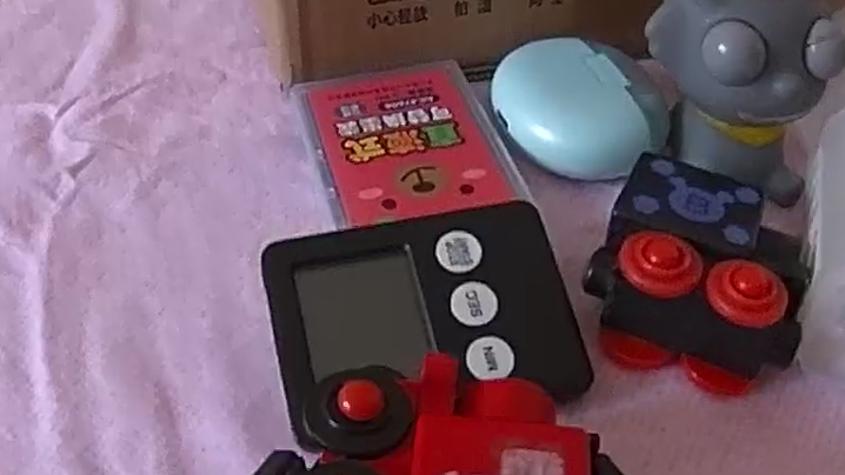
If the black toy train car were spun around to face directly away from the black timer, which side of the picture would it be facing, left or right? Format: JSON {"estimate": "right"}
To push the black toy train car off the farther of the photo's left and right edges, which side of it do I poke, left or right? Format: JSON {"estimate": "right"}
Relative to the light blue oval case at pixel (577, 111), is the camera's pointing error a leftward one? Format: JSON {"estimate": "yes"}
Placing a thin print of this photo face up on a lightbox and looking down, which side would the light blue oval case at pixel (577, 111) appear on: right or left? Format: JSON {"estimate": "right"}
